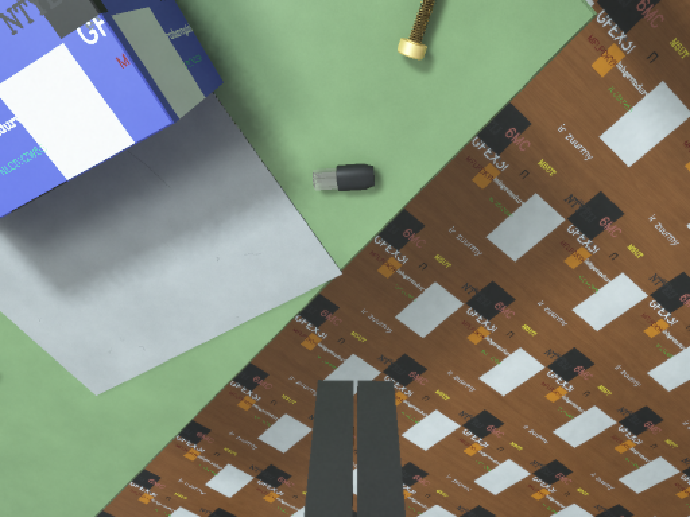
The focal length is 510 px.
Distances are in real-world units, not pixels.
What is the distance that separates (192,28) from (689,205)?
42.36 inches

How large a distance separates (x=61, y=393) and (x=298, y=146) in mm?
312

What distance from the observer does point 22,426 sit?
1.538 feet

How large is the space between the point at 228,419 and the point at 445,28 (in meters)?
1.33

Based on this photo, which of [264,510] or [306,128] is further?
[264,510]

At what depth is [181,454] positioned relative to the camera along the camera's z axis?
150.6 centimetres

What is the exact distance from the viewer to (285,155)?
0.33 m

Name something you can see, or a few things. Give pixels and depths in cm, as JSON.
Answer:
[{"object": "bolt", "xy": [417, 32], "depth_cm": 27.5}, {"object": "plug", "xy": [344, 178], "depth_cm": 31.7}]

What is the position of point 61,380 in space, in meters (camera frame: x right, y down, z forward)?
(-0.241, 0.104, 0.436)

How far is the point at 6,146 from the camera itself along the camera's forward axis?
0.24 metres

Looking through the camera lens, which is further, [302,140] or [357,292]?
[357,292]

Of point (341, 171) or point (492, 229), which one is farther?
point (492, 229)

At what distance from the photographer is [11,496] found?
20.65 inches

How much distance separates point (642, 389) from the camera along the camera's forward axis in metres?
1.29

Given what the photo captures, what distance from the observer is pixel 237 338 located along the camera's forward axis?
0.40 m

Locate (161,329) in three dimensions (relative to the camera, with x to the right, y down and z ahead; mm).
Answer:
(-143, 55, 400)

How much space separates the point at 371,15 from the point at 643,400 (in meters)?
1.36

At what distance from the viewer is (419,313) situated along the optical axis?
1.20 m
